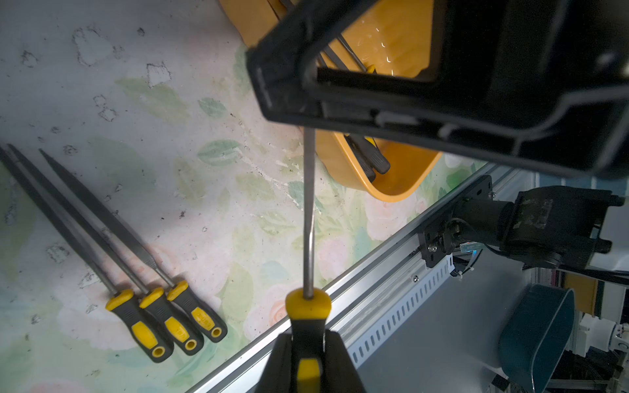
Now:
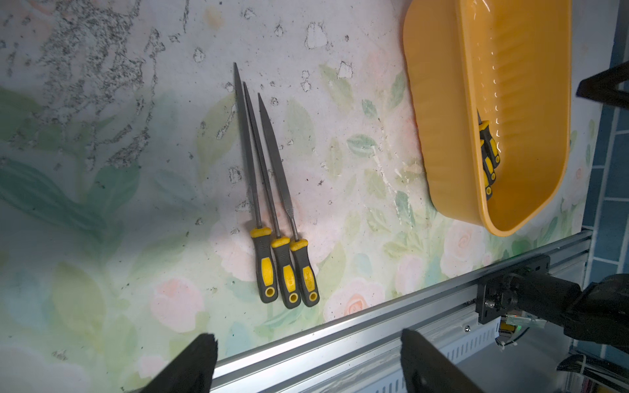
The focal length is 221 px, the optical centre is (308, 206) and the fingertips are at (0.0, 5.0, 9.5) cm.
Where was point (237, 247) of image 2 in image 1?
[103, 321]
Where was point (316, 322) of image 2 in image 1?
[239, 345]
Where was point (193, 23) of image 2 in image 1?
out of view
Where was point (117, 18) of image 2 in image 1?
out of view
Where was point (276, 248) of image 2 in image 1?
[146, 307]
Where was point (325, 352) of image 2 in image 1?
[265, 363]
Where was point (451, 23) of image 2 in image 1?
out of view
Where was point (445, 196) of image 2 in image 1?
[337, 173]
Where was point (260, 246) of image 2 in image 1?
[125, 314]
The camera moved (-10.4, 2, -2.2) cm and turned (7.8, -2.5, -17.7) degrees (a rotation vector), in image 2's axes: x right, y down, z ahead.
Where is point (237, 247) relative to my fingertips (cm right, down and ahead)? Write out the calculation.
Same point in image 1: (103, 321)
Lens distortion: small
Corrected for the turn = (103, 321) rotated by (-7.8, 2.5, 17.7) degrees = (79, 285)
Shift in x = 79 - 237 = -158 px
Pixels from centre = 79 - 308 = -229 px
Depth = (focal length · move right - pixels from centre · move ahead) / shift = (221 · (-10.4) - (-229) · (-2.2)) / (-158) = (-2298.4 - 503.8) / (-158) = -2802.2 / (-158) = 17.7 cm
Right of the camera ≈ -5.7 cm
Down from the camera ≈ 3.0 cm
From the fingertips = (right, down, depth) - fingertips = (-5.7, 3.0, 17.7) - (0.0, 5.0, 9.5) = (-5.7, -2.0, 8.2) cm
If I closed now, would that point be between the fingertips? no
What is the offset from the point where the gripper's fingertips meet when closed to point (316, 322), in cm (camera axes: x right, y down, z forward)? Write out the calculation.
Same point in image 1: (239, 345)
Lens distortion: small
Corrected for the turn = (239, 345) rotated by (-7.8, 2.5, 17.7) degrees = (197, 358)
Shift in x = 197 - 316 = -119 px
Pixels from centre = 197 - 308 = -111 px
Depth = (focal length · move right - pixels from centre · move ahead) / shift = (221 · (-10.4) - (-111) · (-2.2)) / (-119) = (-2298.4 - 244.2) / (-119) = -2542.6 / (-119) = 21.4 cm
Right of the camera ≈ 0.7 cm
Down from the camera ≈ 10.4 cm
From the fingertips = (right, down, depth) - fingertips = (0.7, 10.4, 21.4) - (0.0, 5.0, 9.5) = (0.7, 5.4, 11.9) cm
If I closed now, would that point be between the fingertips? no
